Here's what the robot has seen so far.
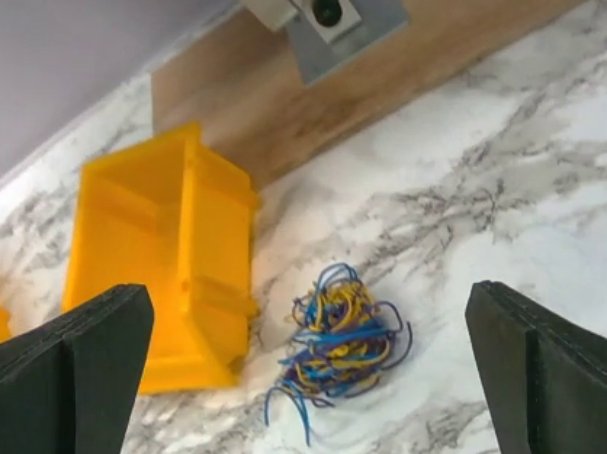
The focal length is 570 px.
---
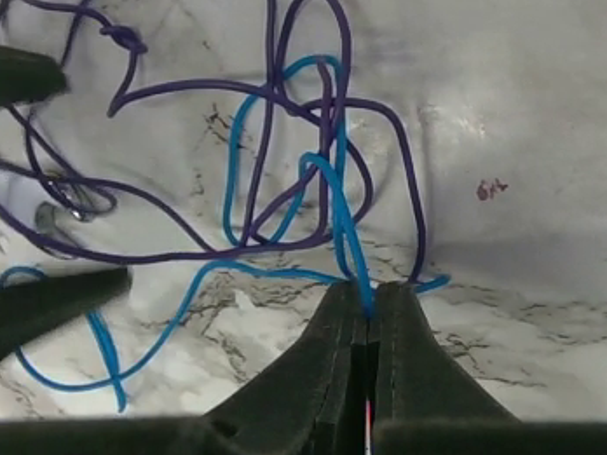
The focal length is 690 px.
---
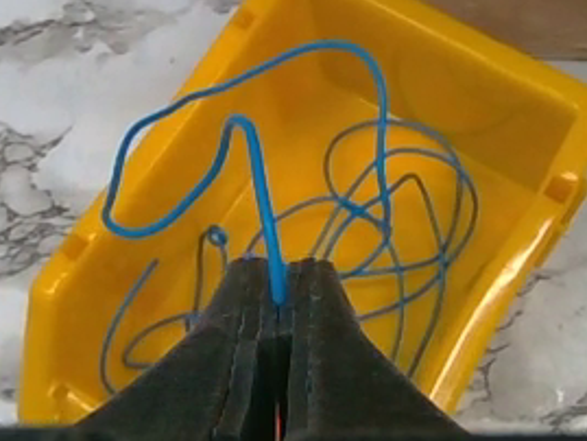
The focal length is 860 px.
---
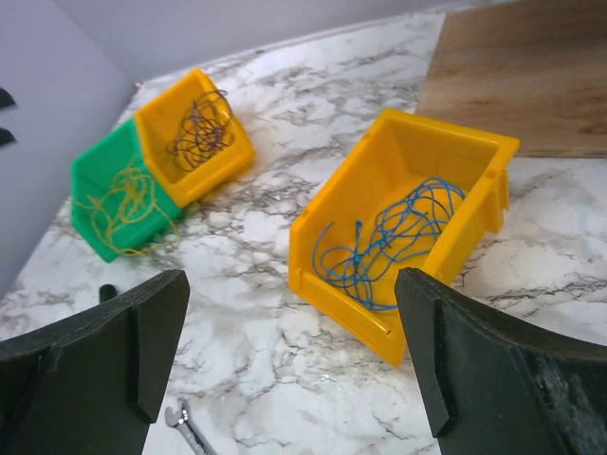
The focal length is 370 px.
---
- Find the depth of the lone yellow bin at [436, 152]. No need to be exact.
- 32 centimetres
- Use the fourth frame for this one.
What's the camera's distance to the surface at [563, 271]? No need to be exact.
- 28 centimetres
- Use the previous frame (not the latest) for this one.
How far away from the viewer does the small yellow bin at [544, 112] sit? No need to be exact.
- 26 centimetres
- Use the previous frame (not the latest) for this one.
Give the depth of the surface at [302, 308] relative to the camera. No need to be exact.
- 12 centimetres
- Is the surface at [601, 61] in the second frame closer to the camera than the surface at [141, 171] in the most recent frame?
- yes
